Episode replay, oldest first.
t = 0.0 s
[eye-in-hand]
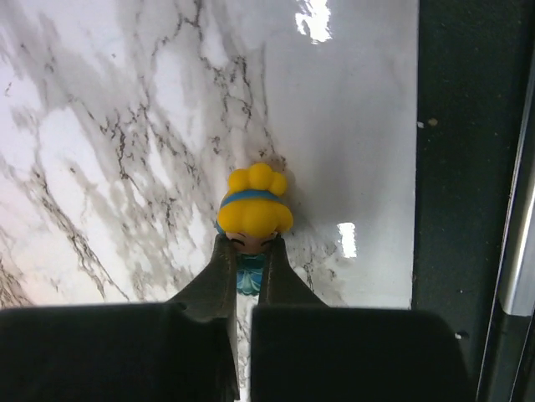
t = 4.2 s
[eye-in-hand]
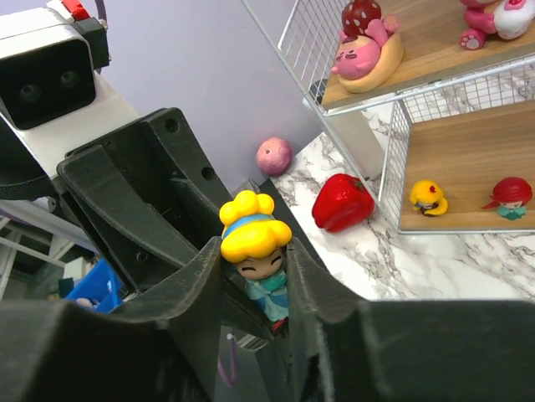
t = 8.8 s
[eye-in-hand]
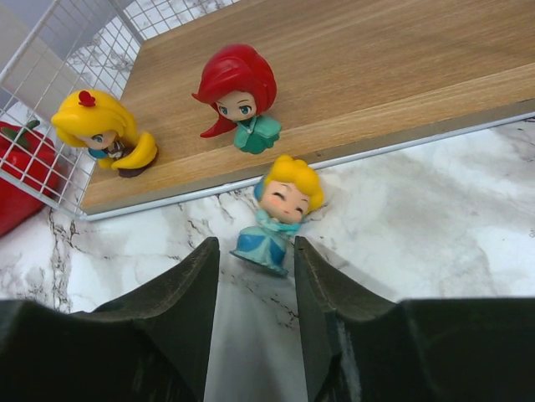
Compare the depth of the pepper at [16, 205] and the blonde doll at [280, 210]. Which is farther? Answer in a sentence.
Checking the pepper at [16, 205] against the blonde doll at [280, 210], the farther from the camera turns out to be the pepper.

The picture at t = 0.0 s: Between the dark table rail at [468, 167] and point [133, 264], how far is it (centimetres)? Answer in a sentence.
The real-world distance between point [133, 264] and the dark table rail at [468, 167] is approximately 18.9 centimeters.

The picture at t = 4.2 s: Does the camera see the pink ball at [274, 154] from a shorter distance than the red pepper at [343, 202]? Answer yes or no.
no

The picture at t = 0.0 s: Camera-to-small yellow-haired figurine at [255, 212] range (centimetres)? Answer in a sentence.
Measured from the camera, the small yellow-haired figurine at [255, 212] is 12.0 centimeters away.

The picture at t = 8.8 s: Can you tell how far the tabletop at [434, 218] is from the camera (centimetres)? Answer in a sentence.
The distance between the lens and the tabletop at [434, 218] is 13.8 centimeters.

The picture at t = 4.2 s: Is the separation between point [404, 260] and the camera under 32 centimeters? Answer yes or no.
no

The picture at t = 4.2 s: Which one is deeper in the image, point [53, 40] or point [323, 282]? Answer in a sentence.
Comparing point [53, 40] and point [323, 282], the more distant object is point [53, 40].

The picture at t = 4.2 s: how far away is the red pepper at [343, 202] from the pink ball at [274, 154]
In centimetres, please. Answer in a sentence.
A string stretched from the pink ball at [274, 154] to the red pepper at [343, 202] would measure 21.8 centimeters.

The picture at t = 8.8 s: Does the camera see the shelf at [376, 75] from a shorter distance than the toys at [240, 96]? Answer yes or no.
no

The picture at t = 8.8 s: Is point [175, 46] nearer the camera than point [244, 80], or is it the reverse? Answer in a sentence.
For point [175, 46] versus point [244, 80], closer to the camera is point [244, 80].

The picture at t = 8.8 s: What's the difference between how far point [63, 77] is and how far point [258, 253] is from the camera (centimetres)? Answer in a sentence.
Subtracting the depth of point [258, 253] from that of point [63, 77] gives 12.3 centimeters.

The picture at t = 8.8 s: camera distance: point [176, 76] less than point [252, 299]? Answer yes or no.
no

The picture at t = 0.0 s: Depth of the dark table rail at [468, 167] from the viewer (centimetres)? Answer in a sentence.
From the lens, the dark table rail at [468, 167] is about 12.0 centimeters away.

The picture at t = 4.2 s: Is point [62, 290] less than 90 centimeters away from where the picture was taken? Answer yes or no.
no

